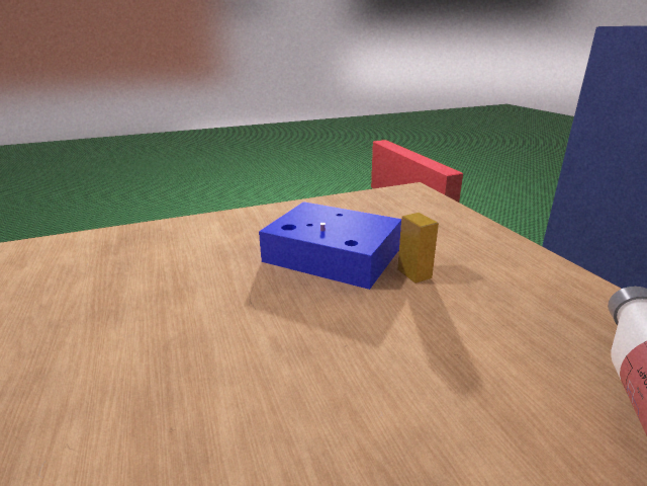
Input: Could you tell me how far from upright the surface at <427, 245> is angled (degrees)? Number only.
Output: 0
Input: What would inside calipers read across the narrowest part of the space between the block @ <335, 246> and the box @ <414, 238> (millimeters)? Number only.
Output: 12
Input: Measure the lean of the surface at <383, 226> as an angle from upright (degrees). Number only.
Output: 90
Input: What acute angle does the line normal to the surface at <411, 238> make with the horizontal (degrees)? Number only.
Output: 0
